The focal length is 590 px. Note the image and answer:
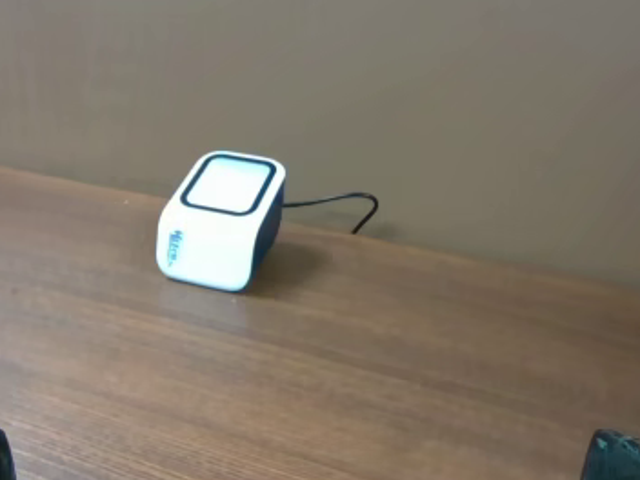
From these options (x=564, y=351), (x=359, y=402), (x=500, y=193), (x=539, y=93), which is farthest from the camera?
(x=500, y=193)

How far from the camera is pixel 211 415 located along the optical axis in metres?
0.372

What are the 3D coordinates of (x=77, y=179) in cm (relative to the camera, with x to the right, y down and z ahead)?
(-30.8, -7.7, 73.5)

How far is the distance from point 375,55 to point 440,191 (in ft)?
0.504

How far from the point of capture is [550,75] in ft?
1.800

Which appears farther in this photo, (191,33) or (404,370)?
(191,33)

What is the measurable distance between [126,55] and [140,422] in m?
0.447

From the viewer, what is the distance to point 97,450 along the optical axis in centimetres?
33.5

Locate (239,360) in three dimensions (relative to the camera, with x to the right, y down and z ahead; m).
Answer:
(-0.059, 0.088, 0.426)

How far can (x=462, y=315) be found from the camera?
1.695 feet

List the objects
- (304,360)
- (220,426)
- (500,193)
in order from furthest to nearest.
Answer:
(500,193)
(304,360)
(220,426)

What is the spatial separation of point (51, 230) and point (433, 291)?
15.15 inches

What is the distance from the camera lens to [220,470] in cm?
33.3

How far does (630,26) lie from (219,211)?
39.0 cm

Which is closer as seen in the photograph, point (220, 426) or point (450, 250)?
point (220, 426)

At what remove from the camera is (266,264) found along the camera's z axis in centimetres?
56.7

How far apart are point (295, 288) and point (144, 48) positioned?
12.86 inches

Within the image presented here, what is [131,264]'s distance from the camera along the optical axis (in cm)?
54.2

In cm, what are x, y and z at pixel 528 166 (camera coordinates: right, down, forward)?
(20.4, -7.2, 58.5)

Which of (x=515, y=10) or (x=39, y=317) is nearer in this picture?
(x=39, y=317)

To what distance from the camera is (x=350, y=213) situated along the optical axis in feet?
2.147

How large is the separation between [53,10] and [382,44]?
1.238 feet

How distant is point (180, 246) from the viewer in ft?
1.663
